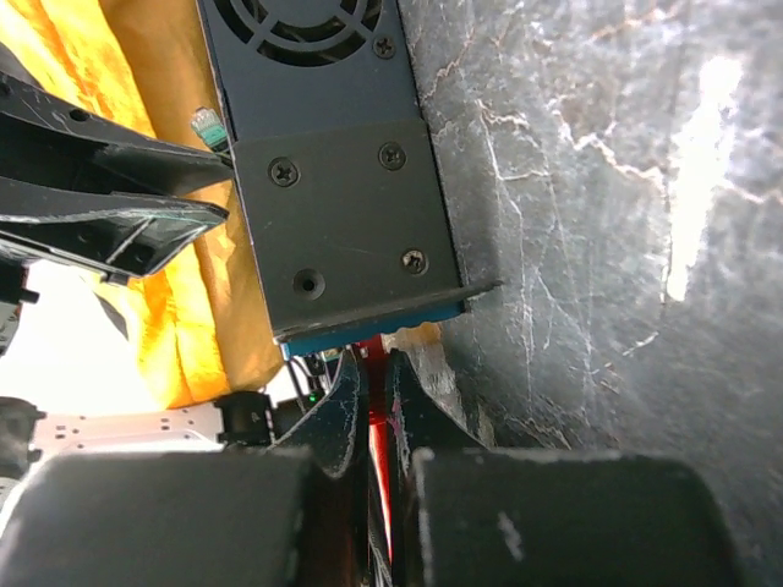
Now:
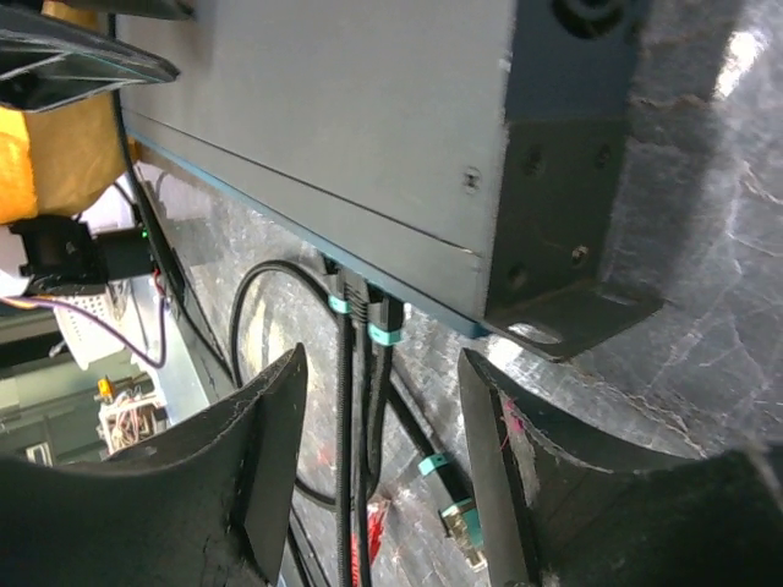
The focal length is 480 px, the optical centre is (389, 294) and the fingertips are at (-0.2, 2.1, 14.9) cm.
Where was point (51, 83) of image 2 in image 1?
[159, 251]
